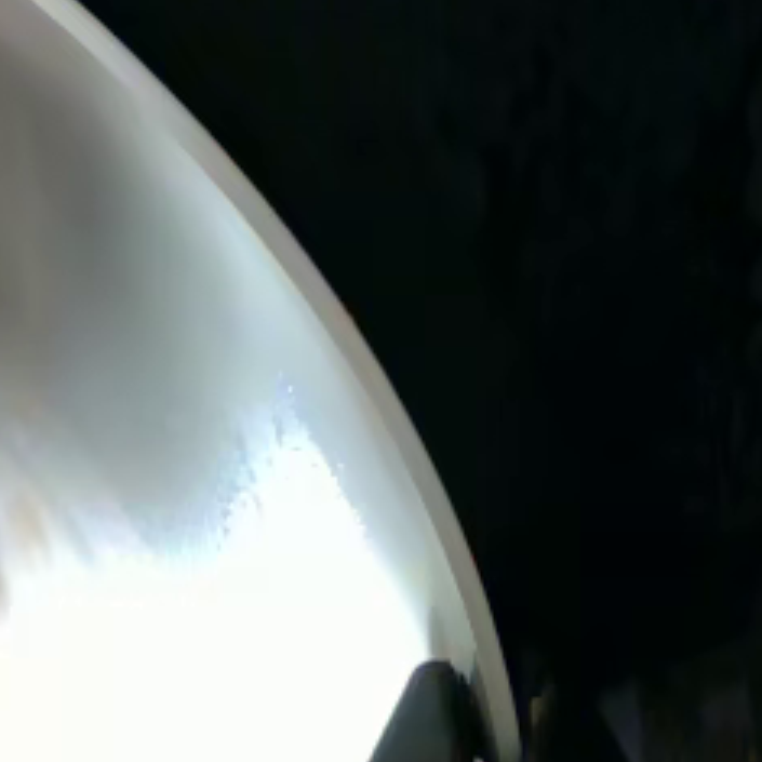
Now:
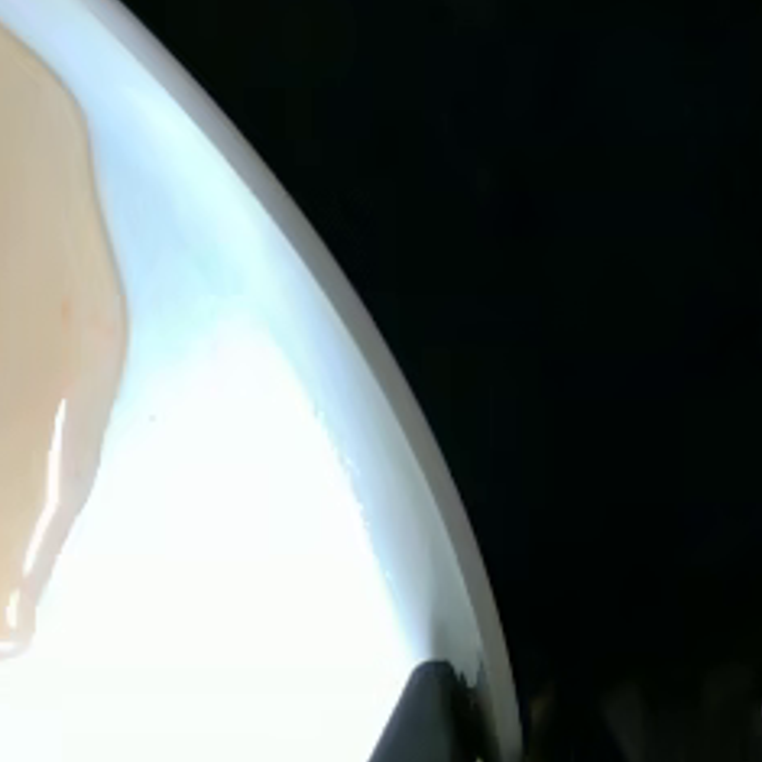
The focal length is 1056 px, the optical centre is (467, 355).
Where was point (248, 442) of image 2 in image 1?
[248, 470]
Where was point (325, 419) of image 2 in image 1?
[325, 448]
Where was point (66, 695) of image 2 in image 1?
[64, 718]
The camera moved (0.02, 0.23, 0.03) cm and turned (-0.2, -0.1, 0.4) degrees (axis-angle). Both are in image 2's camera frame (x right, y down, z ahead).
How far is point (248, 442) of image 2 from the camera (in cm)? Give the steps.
In image 1: (248, 470)
Lens distortion: small
With the camera's turn undone = (248, 470) rotated by (0.2, 0.1, -0.4) degrees = (251, 468)
Shift in y = 468 - 442 = 26 px
Pixels from centre = 468 - 355 = 113 px
Depth = (focal length * move down - pixels from centre * move ahead) / shift = (1056 * 0.23 - 113 * 0.03) / 26 = (242.88 - 3.39) / 26 = 239.49 / 26 = 9.2 cm
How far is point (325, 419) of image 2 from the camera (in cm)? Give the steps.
In image 1: (325, 448)
Lens distortion: small
With the camera's turn undone = (325, 448) rotated by (0.2, 0.1, -0.4) degrees = (328, 445)
Shift in y = 445 - 419 = 26 px
Pixels from centre = 445 - 355 = 90 px
Depth = (focal length * move down - pixels from centre * move ahead) / shift = (1056 * 0.23 - 90 * 0.03) / 26 = (242.88 - 2.7) / 26 = 240.18 / 26 = 9.2 cm
